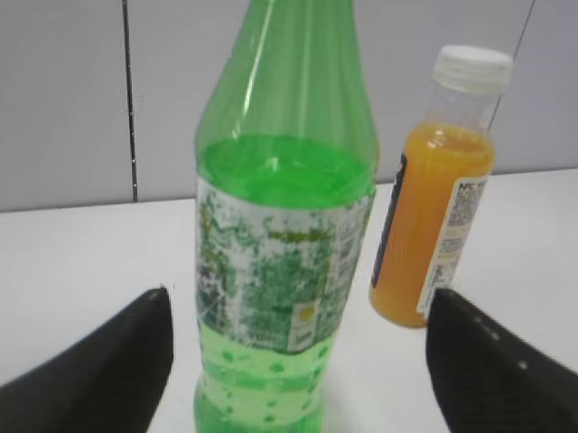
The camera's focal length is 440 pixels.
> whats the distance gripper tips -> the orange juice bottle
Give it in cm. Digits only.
19
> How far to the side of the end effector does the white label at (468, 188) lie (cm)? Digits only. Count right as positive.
11
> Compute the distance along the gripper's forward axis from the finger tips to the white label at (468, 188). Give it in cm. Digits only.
16
